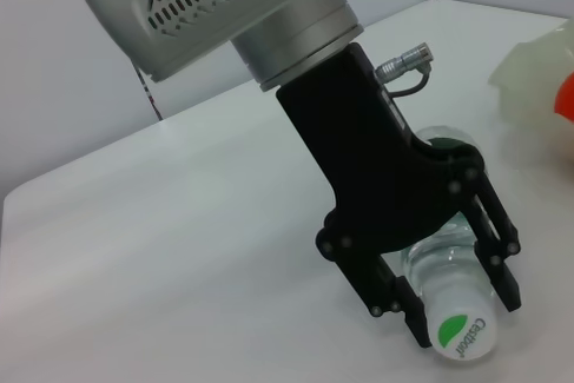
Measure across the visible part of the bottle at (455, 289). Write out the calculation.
Physical size ~ 3.6 cm
Opposite edges: (423, 302), (487, 278)
Size in the image = sqrt((487 - 423)**2 + (302 - 278)**2) = 68 px
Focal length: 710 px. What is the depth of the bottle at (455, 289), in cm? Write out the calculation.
Distance from the camera = focal length * physical size / size in the image = 710 * 3.6 / 68 = 37.6 cm
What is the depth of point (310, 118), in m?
0.321
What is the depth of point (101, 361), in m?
0.477
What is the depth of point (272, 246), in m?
0.535
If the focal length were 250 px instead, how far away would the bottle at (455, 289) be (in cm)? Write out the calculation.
Distance from the camera = focal length * physical size / size in the image = 250 * 3.6 / 68 = 13.2 cm
